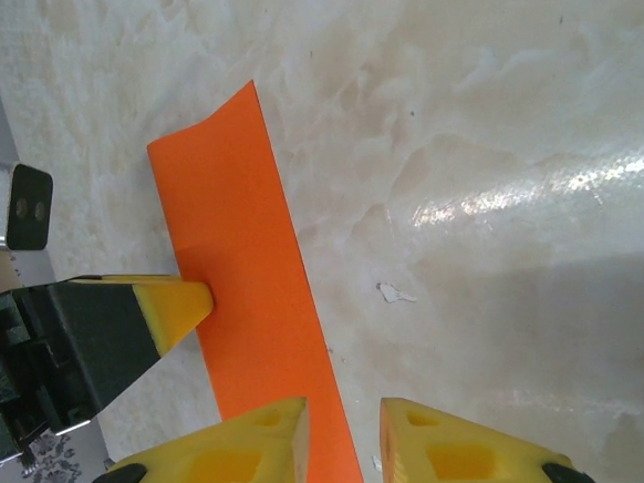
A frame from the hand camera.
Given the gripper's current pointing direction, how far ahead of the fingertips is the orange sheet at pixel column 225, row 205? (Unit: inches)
It's 6 in.
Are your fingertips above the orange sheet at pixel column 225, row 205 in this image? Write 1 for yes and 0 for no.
0.
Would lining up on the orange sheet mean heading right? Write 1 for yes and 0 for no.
0
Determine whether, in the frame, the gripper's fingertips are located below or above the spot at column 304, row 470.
The gripper's fingertips appear above the spot at column 304, row 470 in the frame.
